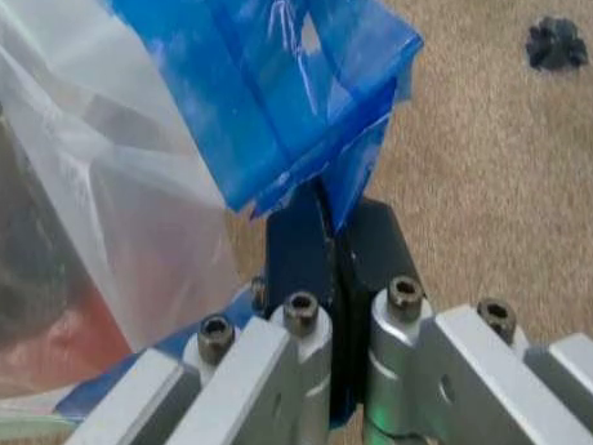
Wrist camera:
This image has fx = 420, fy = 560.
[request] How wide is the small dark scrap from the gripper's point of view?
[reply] 5.6cm
